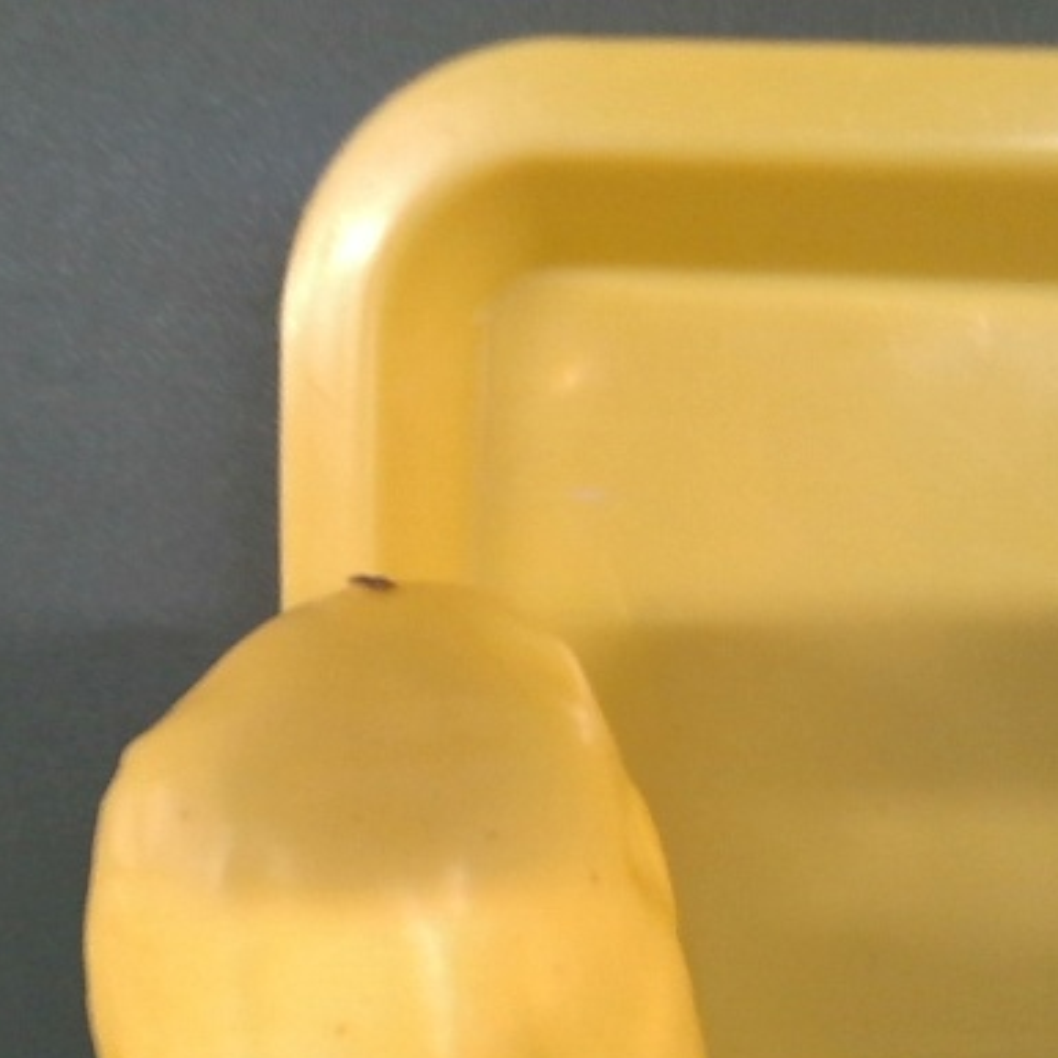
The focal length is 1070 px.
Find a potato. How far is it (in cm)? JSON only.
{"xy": [397, 960], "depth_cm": 8.8}
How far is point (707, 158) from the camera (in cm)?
14.4
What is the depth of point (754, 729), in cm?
18.2
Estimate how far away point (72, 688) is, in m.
0.191
